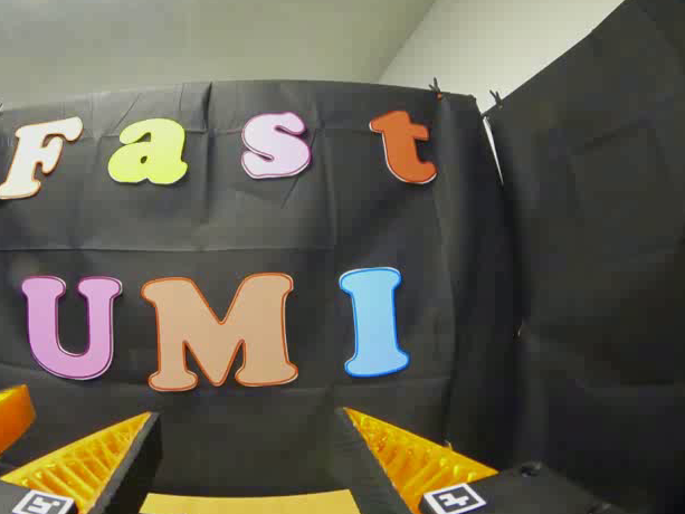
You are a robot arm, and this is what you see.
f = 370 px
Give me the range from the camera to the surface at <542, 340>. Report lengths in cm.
about 94 cm

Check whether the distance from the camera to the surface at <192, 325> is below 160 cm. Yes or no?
yes

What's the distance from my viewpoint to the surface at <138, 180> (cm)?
about 85 cm

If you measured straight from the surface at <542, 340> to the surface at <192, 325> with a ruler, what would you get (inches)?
about 38 in

